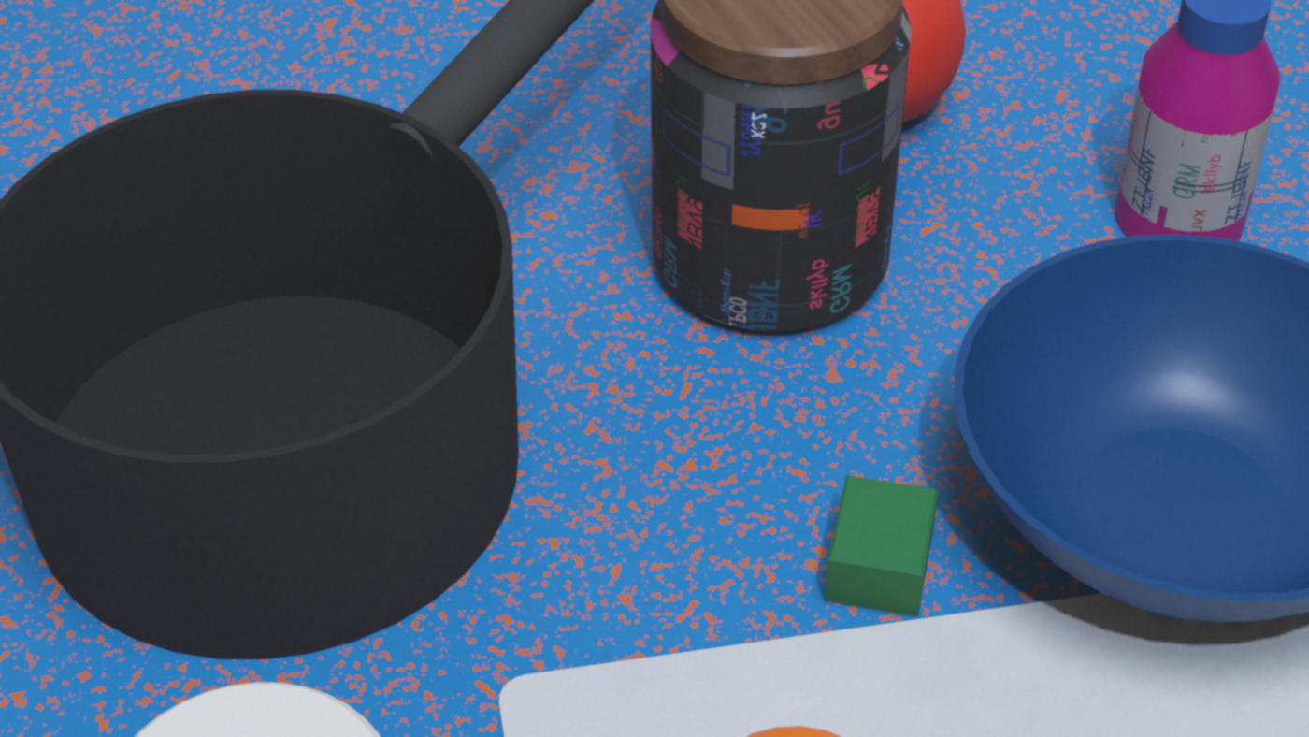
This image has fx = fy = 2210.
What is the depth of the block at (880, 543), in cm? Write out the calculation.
True size ≈ 4.2 cm
Edge pixels: (869, 608), (891, 482)
Size in pixels = sqrt((891 - 869)^2 + (608 - 482)^2) = 128 px
Depth = focal length * true size / size in pixels = 2210 * 4.2 / 128 = 72.5 cm
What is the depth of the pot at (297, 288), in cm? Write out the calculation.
True size ≈ 19.0 cm
Edge pixels: (297, 90), (297, 655)
Size in pixels = 655 - 90 = 565 px
Depth = focal length * true size / size in pixels = 2210 * 19.0 / 565 = 74.3 cm
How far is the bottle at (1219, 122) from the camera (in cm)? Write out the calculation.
True size ≈ 4.7 cm
Edge pixels: (1134, 106), (1267, 131)
Size in pixels = sqrt((1267 - 1134)^2 + (131 - 106)^2) = 135 px
Depth = focal length * true size / size in pixels = 2210 * 4.7 / 135 = 76.9 cm
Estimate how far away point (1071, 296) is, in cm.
75.3
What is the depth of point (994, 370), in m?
0.732
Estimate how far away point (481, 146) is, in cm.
87.1
